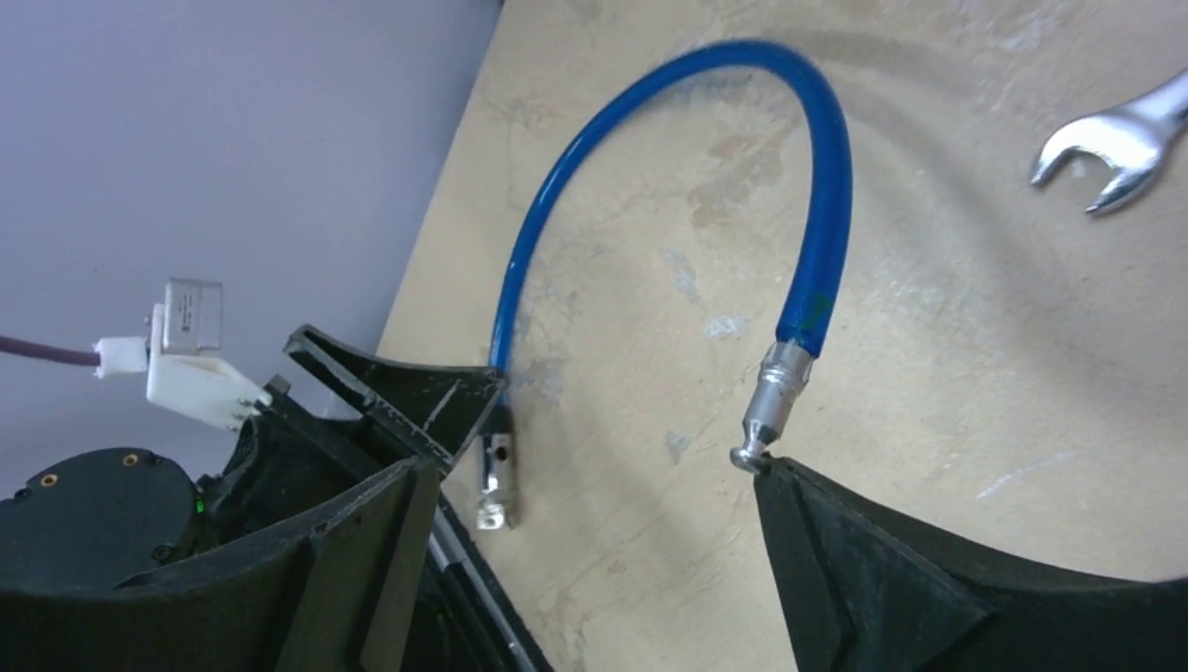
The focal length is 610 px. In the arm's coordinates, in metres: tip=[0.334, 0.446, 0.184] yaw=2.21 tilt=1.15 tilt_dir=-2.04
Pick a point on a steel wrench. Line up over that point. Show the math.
Steel wrench: at (1122, 140)
Going straight down, the gripper lands at: (863, 442)
Offset right in the image: about 0.098 m
Offset up in the image: about 0.104 m
Image right, in the arm's axes = (cos(yaw), sin(yaw)) = (cos(2.21), sin(2.21)) = (-0.597, 0.803)
Image up, in the arm's axes = (-sin(yaw), cos(yaw)) = (-0.803, -0.597)
Move = offset right * image right + offset up * image up = 0.098 * (-0.597, 0.803) + 0.104 * (-0.803, -0.597) = (-0.142, 0.017) m
Goal = tip + move = (0.334, 0.446) + (-0.142, 0.017) = (0.192, 0.463) m
Distance to move = sqrt((-0.142)^2 + 0.017^2) = 0.143 m
Already lined up (within 0.02 m)? 0.143 >= 0.02, so no
